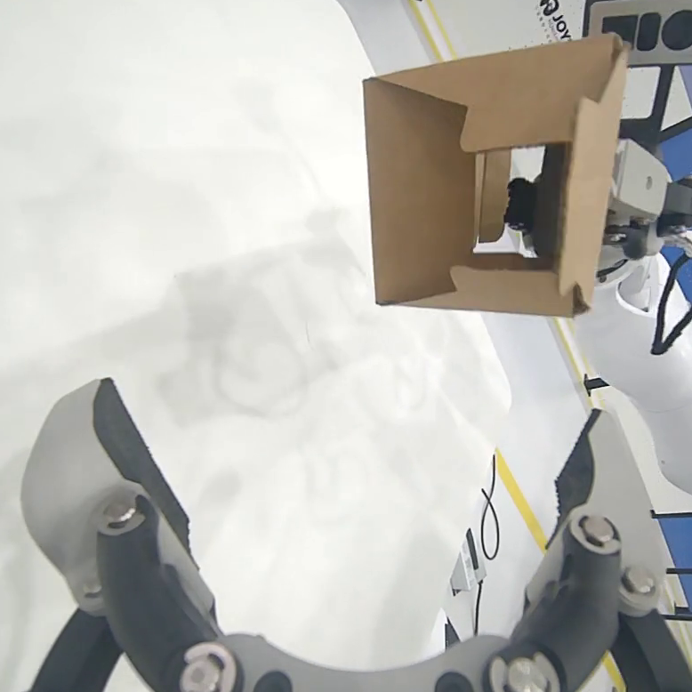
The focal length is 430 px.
Can you estimate how wide the carton at pixel x=444, y=126 actually is in cm? Roughly is fine. Format: JSON Answer: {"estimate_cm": 8}
How far from the camera would you say the carton at pixel x=444, y=126 is in cm? Roughly is fine. Format: JSON Answer: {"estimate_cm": 15}
